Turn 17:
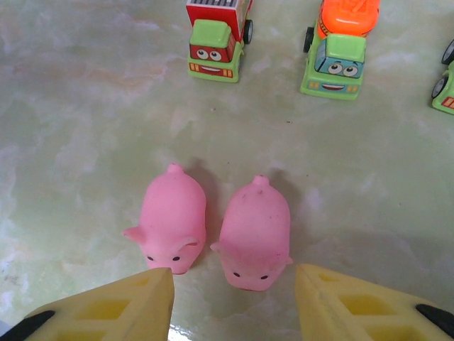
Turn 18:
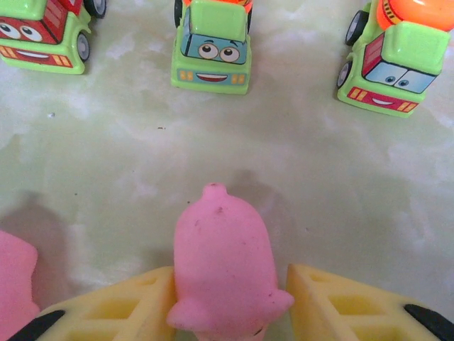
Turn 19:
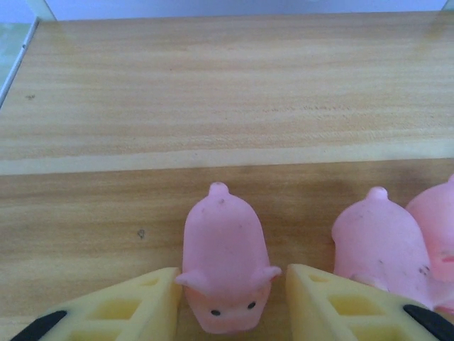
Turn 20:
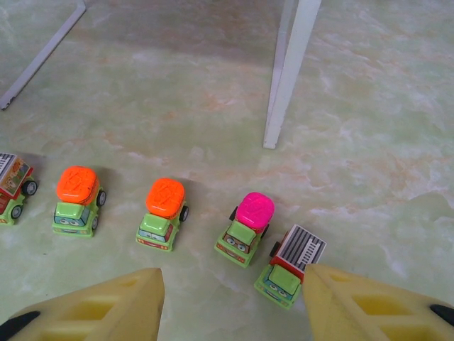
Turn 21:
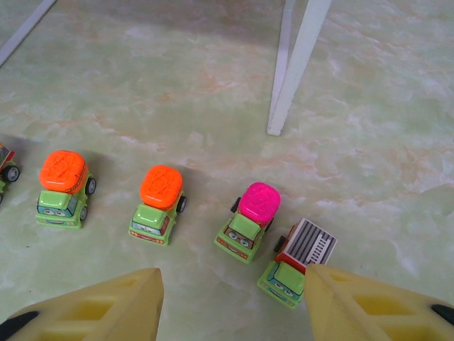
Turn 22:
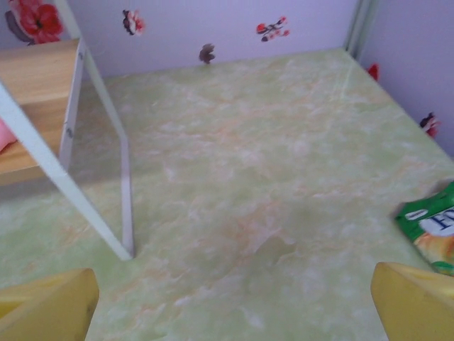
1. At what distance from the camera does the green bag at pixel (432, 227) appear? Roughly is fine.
0.30 m
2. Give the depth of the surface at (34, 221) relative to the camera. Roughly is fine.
0.34 m
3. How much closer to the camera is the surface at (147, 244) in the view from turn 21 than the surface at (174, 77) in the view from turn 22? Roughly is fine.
0.34 m
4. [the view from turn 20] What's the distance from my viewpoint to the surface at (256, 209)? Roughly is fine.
0.21 m
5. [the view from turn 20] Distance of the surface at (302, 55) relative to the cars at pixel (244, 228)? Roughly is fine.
0.13 m
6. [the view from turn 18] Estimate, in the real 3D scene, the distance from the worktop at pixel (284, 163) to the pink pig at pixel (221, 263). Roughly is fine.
0.05 m
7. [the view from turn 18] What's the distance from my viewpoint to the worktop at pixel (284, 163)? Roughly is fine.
0.11 m
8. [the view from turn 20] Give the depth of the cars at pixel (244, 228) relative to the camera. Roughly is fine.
0.20 m
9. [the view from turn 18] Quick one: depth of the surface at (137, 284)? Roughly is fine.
0.08 m
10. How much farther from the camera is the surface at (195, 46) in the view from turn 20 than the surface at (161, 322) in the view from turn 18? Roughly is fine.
0.29 m
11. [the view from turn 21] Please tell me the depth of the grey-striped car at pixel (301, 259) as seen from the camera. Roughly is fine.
0.17 m
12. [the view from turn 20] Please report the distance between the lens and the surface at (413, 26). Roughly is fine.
0.41 m
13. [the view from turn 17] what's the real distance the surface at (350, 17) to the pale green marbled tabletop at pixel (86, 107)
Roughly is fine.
0.16 m
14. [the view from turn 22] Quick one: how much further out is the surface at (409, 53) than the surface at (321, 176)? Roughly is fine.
0.10 m
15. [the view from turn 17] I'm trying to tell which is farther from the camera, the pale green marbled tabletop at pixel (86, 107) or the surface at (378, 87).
the pale green marbled tabletop at pixel (86, 107)
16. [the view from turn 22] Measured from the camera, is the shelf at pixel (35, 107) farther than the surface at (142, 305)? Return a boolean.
false
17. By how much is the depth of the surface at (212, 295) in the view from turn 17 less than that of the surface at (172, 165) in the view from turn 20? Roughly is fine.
0.13 m
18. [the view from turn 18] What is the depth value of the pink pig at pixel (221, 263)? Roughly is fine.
0.07 m
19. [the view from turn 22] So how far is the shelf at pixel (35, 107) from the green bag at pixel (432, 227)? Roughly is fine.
0.40 m
